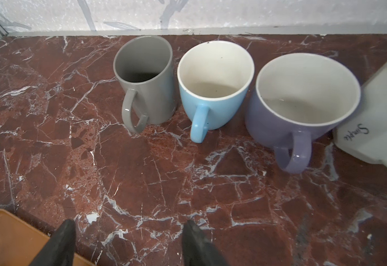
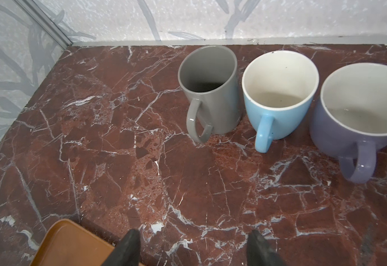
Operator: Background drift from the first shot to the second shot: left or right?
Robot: right
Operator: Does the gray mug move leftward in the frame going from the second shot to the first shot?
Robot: yes
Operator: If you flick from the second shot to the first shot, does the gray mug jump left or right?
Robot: left
